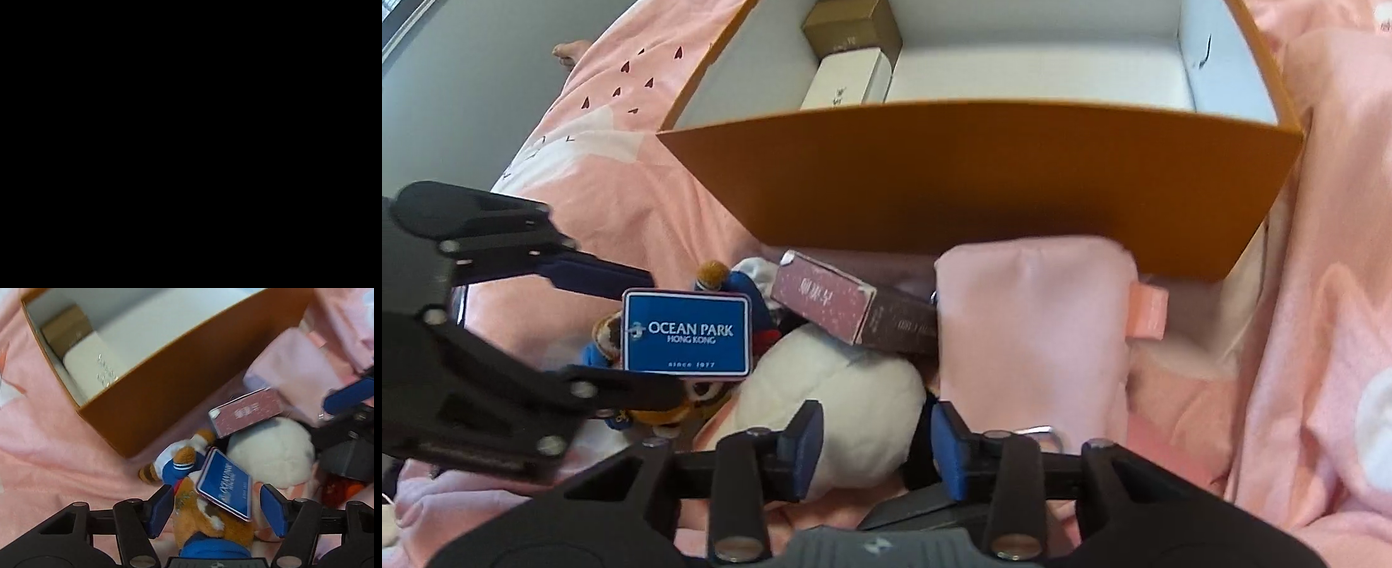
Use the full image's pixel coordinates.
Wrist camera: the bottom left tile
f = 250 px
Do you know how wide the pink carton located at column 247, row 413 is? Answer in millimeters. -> Around 24 mm, I'd say.
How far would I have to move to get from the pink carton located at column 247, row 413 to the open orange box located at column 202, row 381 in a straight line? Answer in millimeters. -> Around 63 mm, point to point.
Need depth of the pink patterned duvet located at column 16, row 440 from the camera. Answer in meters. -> Roughly 0.221 m from the viewpoint.
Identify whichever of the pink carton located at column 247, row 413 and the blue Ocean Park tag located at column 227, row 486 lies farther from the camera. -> Probably the pink carton.
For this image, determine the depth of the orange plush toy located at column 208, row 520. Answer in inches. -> Roughly 5.1 in from the viewpoint.
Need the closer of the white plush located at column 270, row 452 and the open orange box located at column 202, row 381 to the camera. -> The white plush is closer.
